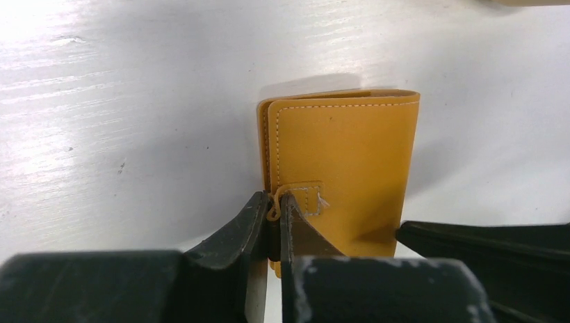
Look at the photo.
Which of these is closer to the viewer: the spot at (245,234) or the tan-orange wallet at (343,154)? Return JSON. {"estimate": "spot at (245,234)"}
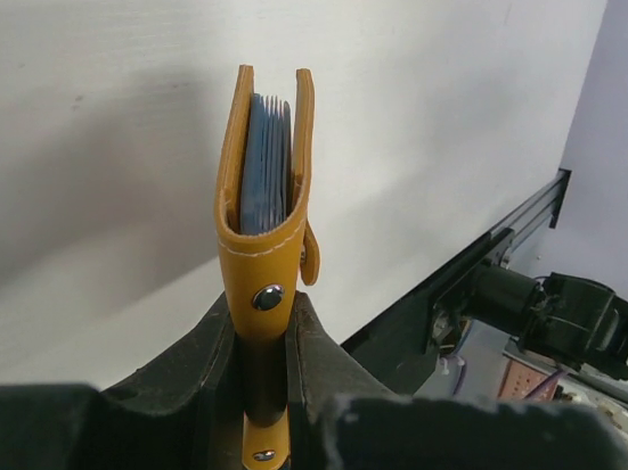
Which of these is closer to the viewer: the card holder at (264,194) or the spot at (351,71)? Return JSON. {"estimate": "card holder at (264,194)"}
